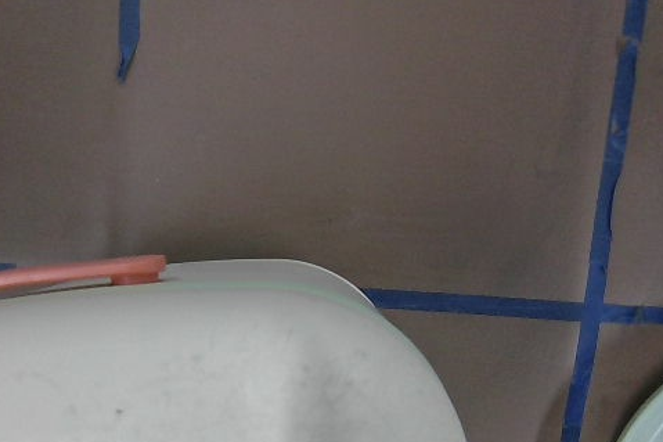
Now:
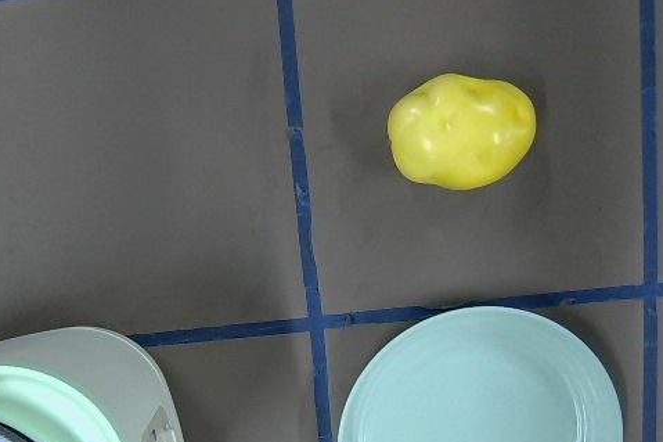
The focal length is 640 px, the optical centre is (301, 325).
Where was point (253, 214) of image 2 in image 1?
[545, 148]
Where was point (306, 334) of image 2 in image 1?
[575, 325]
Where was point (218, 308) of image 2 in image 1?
[465, 269]
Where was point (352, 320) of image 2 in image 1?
[641, 317]
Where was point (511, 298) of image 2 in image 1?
out of view
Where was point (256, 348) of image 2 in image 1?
[504, 332]
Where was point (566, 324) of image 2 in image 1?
out of view
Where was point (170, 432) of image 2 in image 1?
hidden
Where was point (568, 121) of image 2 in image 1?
out of view
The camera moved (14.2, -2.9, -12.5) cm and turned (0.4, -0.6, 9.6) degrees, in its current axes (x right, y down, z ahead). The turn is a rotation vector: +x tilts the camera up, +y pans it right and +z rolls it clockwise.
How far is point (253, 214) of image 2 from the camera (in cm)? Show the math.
Match in image 1: (545, 148)
Lens distortion: small
With the camera's turn undone = (545, 148) rotated by (-0.4, 0.6, -9.6) degrees = (519, 113)
Parallax in x = 519 - 253 = 266 px
Pixels from centre = 519 - 301 = 218 px
Depth = (focal length * move right - pixels from centre * move ahead) / parallax = (640 * 14.2 - 218 * (-12.5)) / 266 = (9088 - (-2725)) / 266 = 11813 / 266 = 44.4 cm
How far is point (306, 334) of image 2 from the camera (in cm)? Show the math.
Match in image 1: (575, 325)
Lens distortion: small
With the camera's turn undone = (575, 325) rotated by (-0.4, 0.6, -9.6) degrees = (579, 283)
Parallax in x = 579 - 306 = 273 px
Pixels from centre = 579 - 301 = 278 px
Depth = (focal length * move right - pixels from centre * move ahead) / parallax = (640 * 14.2 - 278 * (-12.5)) / 273 = (9088 - (-3475)) / 273 = 12563 / 273 = 46.0 cm
